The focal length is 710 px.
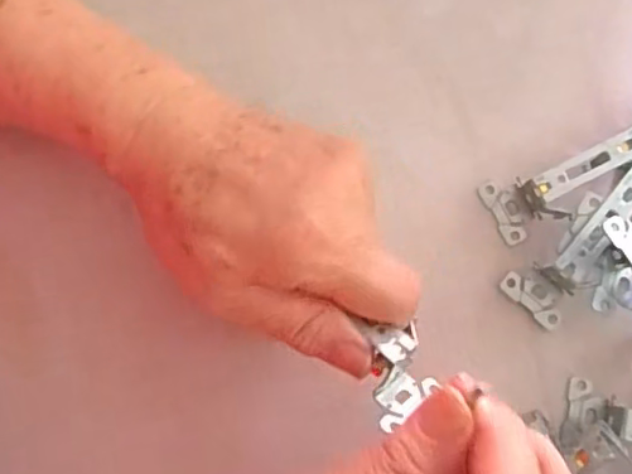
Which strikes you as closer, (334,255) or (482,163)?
(334,255)

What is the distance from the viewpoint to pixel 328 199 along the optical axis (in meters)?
0.26

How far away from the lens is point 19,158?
349mm

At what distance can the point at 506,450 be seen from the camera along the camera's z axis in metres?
0.21

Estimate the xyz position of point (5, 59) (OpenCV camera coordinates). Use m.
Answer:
(-0.122, -0.070, 0.284)

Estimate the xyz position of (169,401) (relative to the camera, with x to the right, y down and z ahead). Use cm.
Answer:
(-6.7, 7.5, 33.5)

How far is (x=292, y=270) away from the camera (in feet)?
0.84

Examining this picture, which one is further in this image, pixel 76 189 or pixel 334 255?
pixel 76 189

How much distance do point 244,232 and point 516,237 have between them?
14.8 cm

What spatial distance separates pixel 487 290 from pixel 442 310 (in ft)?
0.08

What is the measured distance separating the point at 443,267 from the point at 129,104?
6.32 inches

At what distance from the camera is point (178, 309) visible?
336 millimetres

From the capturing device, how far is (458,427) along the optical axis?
0.734ft

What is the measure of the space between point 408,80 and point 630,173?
116 millimetres

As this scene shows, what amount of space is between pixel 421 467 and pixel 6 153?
0.25 metres

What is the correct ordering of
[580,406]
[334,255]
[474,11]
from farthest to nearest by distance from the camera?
[474,11] > [580,406] > [334,255]

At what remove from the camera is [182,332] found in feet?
1.10

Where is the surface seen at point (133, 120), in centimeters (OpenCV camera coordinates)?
(-7.1, -4.6, 28.0)

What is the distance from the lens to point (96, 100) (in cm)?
28.2

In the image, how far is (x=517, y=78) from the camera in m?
0.35

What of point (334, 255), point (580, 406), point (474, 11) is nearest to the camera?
point (334, 255)

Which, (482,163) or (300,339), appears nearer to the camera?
(300,339)

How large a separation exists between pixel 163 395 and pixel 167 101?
5.37 inches
